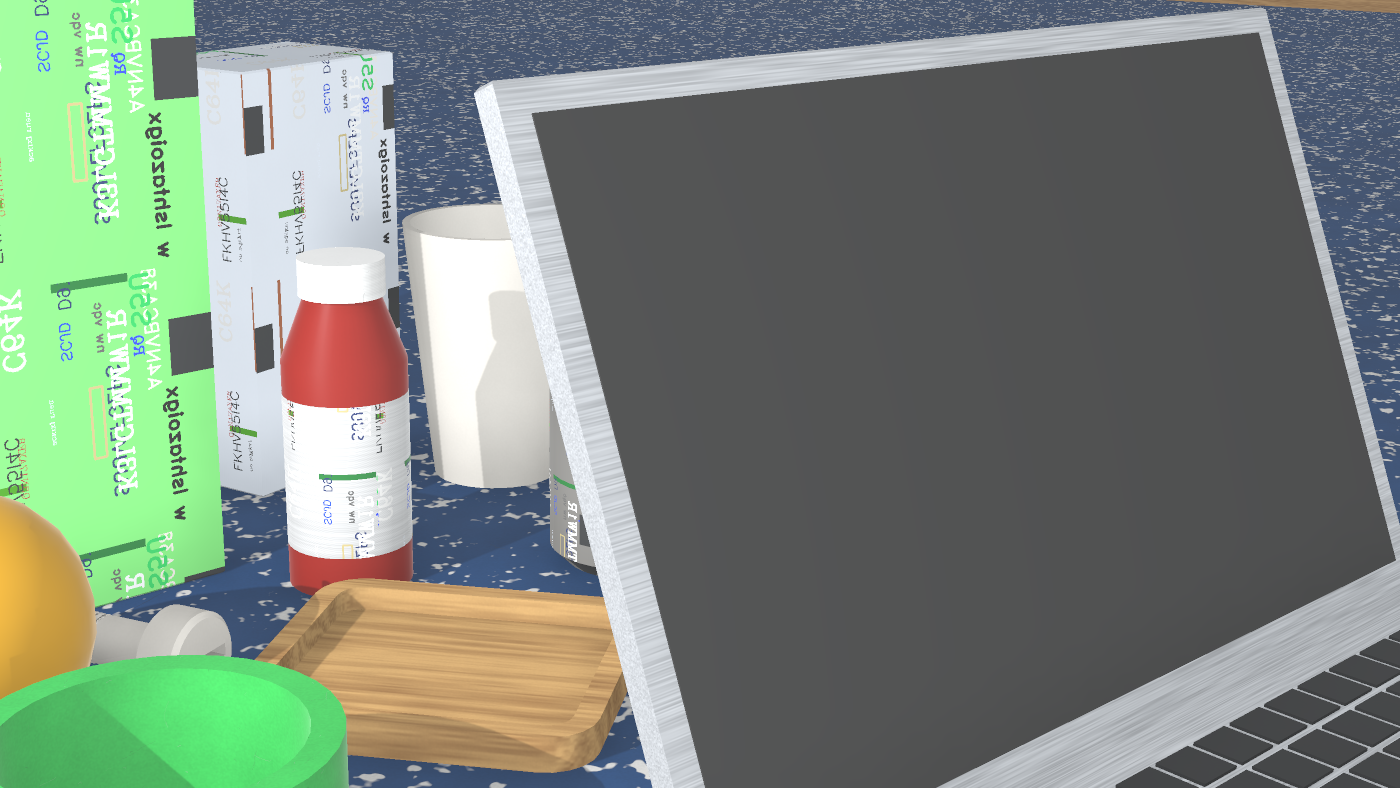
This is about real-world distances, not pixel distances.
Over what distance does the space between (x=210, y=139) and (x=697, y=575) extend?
357mm

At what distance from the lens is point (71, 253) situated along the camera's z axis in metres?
0.621

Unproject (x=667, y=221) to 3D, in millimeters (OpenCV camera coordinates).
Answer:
(-8, -43, 476)

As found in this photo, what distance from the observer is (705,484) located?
47.0 cm

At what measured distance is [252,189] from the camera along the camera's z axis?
0.731m

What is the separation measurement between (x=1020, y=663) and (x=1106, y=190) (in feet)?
0.512

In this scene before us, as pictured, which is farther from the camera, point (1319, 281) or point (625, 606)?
point (1319, 281)

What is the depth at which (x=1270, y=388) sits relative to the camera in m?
0.635

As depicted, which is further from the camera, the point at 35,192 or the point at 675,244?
the point at 35,192

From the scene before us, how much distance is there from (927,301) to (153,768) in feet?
0.800

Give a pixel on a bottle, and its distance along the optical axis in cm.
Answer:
(345, 425), 65.0 cm

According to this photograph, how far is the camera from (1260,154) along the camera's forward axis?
2.149 ft

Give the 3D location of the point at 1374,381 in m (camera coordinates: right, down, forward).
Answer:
(0.337, -0.006, 0.958)

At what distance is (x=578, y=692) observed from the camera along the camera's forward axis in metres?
0.594

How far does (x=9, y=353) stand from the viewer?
2.015ft

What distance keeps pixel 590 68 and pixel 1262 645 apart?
1567mm

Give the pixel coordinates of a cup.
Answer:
(477, 348)

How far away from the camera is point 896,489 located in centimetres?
51.3

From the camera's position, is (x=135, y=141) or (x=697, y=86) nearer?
(x=697, y=86)
